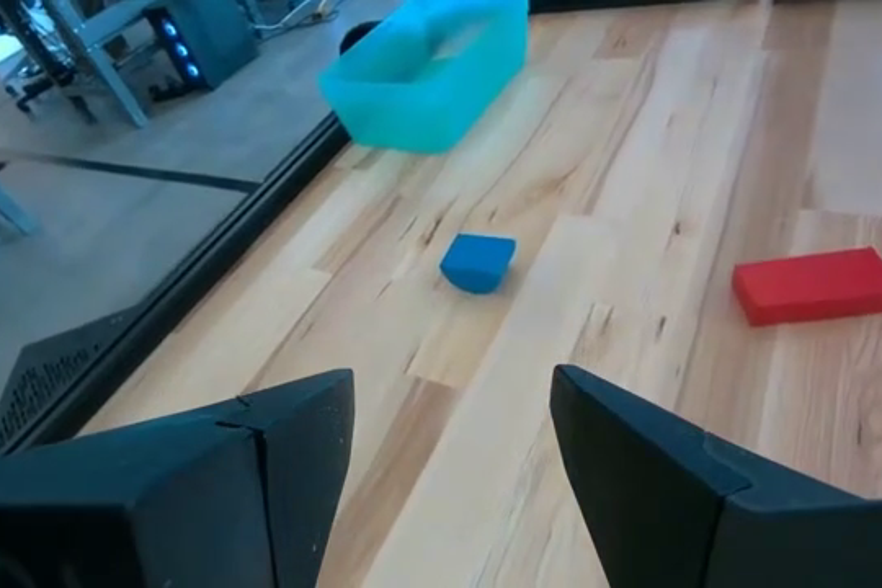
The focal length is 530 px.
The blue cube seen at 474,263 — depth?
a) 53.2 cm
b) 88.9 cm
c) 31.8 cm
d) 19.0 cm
c
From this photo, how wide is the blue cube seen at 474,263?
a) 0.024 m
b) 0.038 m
b
